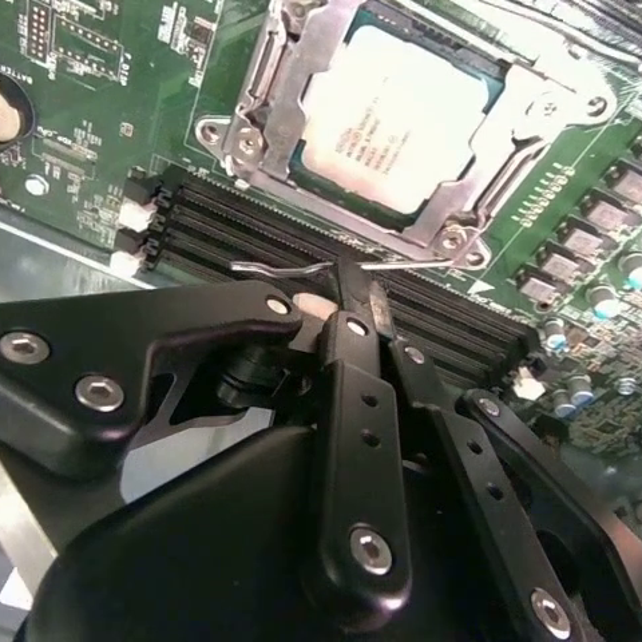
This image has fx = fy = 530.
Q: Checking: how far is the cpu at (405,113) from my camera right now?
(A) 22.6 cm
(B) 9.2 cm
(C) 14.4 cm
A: (C)
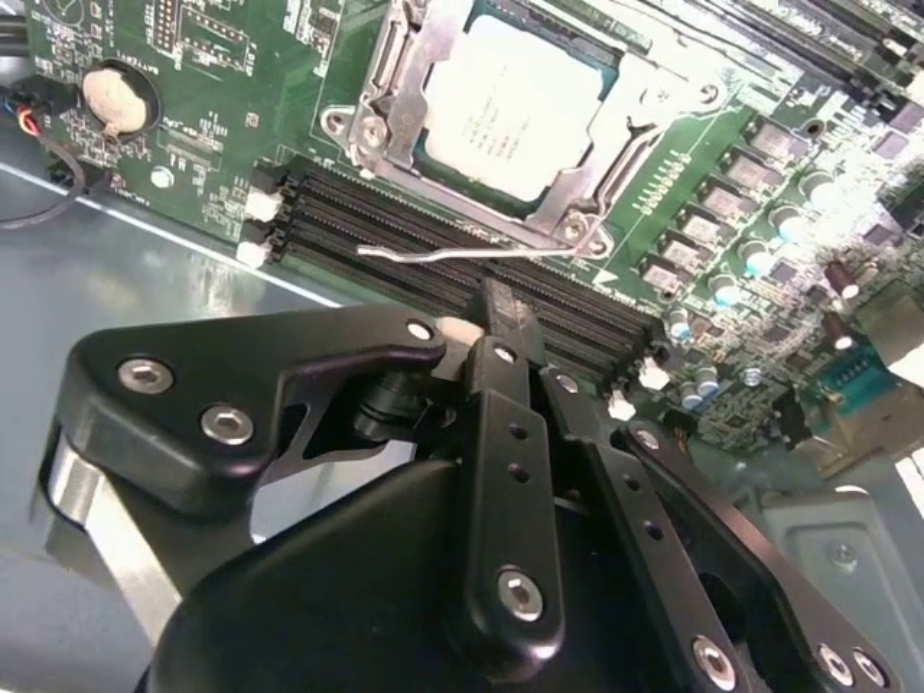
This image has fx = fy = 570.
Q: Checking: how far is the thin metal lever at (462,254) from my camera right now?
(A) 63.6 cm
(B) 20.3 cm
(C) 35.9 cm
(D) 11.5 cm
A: (B)
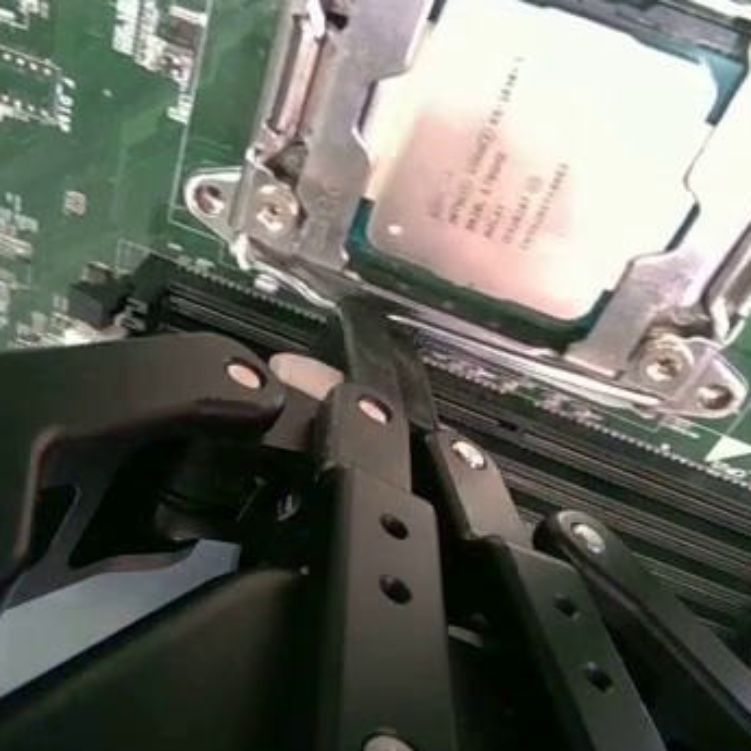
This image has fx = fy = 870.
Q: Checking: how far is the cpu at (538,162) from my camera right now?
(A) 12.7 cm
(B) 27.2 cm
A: (A)
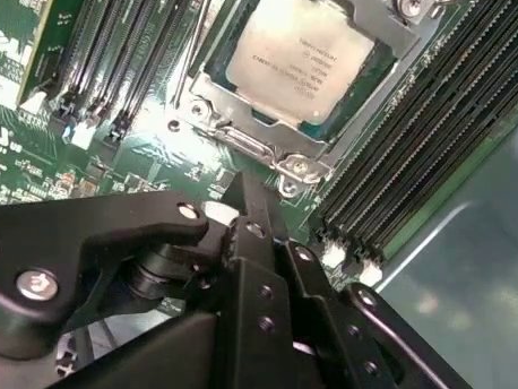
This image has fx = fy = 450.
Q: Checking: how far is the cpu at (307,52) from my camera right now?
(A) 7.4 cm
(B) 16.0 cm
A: (B)
